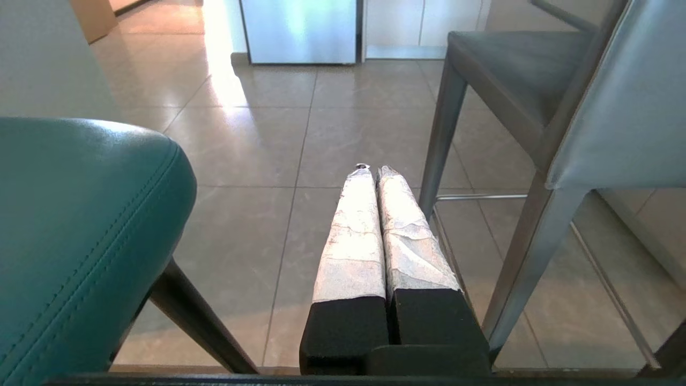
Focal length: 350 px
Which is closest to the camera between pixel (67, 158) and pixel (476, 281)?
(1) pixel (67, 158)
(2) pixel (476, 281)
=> (1)
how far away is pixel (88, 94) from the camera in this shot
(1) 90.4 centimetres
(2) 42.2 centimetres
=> (1)
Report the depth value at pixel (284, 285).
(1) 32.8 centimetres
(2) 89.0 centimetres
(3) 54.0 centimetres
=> (2)
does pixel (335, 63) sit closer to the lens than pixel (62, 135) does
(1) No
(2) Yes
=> (1)
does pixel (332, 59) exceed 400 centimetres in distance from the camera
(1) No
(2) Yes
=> (1)
